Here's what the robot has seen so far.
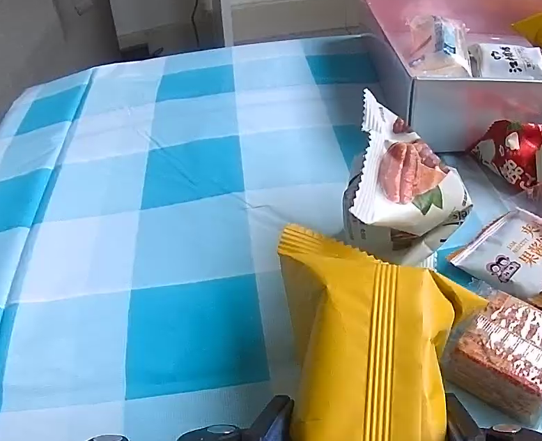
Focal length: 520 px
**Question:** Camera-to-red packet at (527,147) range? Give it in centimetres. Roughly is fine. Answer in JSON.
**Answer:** {"result_cm": 24}

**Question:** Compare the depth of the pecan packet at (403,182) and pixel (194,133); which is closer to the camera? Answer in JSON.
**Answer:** {"result": "pecan packet at (403,182)"}

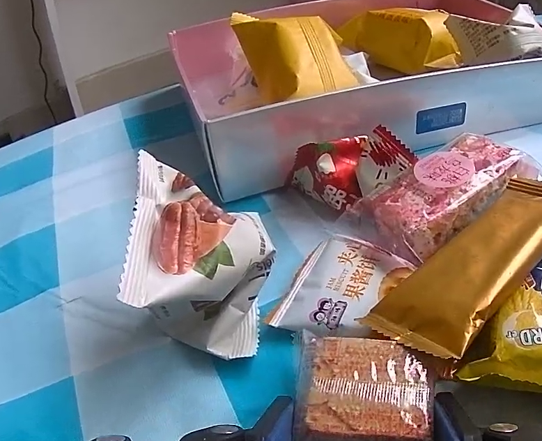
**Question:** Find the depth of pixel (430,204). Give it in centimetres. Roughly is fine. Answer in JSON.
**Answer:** {"result_cm": 21}

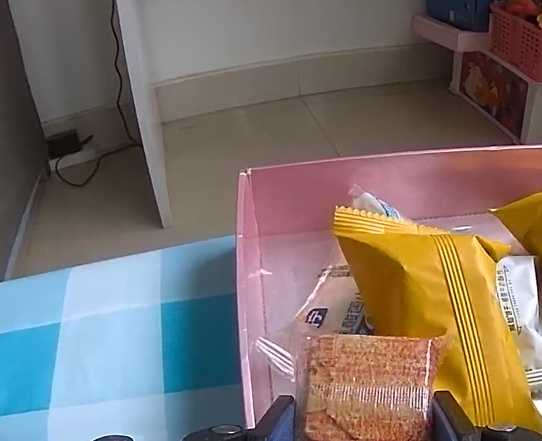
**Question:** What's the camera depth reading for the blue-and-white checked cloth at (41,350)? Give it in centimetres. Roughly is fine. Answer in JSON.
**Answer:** {"result_cm": 24}

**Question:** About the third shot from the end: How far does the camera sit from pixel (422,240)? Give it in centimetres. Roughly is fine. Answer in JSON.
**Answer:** {"result_cm": 20}

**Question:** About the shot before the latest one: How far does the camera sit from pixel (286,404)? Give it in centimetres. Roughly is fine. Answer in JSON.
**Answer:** {"result_cm": 13}

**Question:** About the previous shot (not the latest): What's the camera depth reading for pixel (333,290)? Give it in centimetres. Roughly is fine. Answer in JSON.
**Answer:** {"result_cm": 19}

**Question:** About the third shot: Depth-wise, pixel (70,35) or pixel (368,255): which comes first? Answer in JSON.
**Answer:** {"result": "pixel (368,255)"}

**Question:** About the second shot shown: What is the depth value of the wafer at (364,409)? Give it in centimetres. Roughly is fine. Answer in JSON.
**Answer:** {"result_cm": 13}

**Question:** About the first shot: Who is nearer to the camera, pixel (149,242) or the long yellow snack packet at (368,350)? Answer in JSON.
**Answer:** {"result": "long yellow snack packet at (368,350)"}

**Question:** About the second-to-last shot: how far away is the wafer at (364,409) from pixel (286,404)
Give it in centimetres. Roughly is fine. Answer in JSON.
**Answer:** {"result_cm": 2}

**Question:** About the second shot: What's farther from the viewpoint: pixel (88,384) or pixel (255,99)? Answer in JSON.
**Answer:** {"result": "pixel (255,99)"}

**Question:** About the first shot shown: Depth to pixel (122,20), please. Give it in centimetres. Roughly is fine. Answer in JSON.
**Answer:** {"result_cm": 115}

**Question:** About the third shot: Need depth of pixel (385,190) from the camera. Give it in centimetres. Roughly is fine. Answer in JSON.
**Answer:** {"result_cm": 28}

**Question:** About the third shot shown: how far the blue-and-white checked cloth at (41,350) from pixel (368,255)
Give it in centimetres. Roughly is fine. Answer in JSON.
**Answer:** {"result_cm": 17}

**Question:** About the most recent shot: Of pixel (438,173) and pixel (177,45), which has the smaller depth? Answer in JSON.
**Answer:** {"result": "pixel (438,173)"}

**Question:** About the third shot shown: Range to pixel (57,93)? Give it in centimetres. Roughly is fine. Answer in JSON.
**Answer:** {"result_cm": 101}

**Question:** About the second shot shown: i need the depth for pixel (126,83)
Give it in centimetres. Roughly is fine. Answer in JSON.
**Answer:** {"result_cm": 125}

